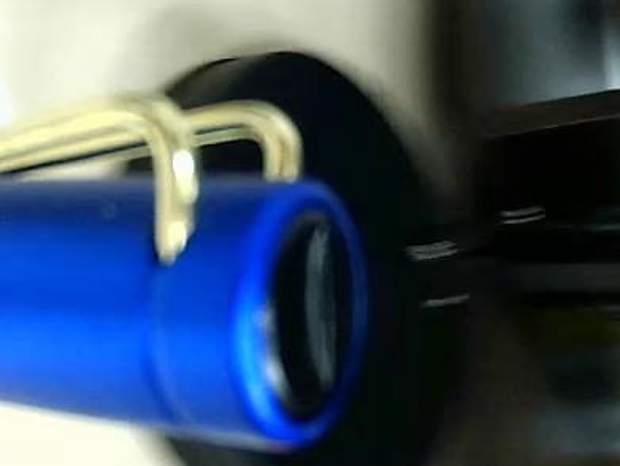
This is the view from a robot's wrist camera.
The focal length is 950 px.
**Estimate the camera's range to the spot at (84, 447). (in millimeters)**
About 224 millimeters.

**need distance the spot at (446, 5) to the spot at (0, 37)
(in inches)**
About 10.0 inches.

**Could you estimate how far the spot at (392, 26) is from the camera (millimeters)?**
About 389 millimeters.

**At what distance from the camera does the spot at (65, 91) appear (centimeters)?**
About 24.6 centimeters.

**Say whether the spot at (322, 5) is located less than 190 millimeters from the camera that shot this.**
No.

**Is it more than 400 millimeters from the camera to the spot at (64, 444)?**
No.

